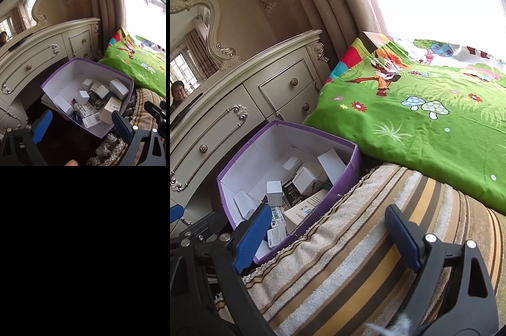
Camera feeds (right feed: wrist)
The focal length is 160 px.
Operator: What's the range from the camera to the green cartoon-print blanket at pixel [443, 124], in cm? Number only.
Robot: 22.3
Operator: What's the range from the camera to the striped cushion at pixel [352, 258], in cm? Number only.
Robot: 10.1
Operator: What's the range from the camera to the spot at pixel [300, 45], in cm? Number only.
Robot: 42.6
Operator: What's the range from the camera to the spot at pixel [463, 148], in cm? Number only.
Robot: 18.5
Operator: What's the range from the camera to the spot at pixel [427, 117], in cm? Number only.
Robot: 24.3
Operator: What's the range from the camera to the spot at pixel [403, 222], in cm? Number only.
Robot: 8.8
